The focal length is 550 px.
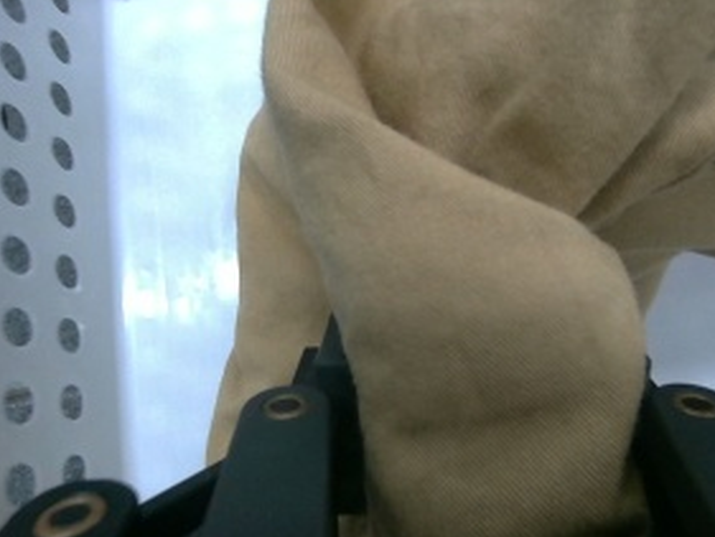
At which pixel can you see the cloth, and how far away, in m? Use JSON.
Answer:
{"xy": [484, 288], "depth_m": 0.065}

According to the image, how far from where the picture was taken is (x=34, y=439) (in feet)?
0.38

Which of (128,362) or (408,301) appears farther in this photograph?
(128,362)

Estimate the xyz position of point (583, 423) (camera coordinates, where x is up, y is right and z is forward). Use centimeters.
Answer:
(-1.9, 2.8, 6.4)

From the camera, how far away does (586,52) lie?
0.246 ft

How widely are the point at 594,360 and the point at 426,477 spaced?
0.03m

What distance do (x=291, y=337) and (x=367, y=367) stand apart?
0.191 feet

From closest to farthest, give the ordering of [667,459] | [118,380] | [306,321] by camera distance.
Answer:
[667,459] < [306,321] < [118,380]

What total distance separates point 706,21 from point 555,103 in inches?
0.89

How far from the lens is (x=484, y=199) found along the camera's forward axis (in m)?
0.07

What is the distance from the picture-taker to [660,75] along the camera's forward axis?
0.07m

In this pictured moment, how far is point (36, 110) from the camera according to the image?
0.14 m

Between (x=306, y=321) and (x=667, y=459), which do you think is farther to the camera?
(x=306, y=321)

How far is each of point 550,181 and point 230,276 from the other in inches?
3.91

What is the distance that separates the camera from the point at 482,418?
0.218 feet

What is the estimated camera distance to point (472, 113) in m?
0.08

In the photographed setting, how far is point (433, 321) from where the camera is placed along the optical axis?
65mm

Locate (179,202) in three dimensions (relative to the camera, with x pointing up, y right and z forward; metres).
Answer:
(0.018, -0.049, 0.161)
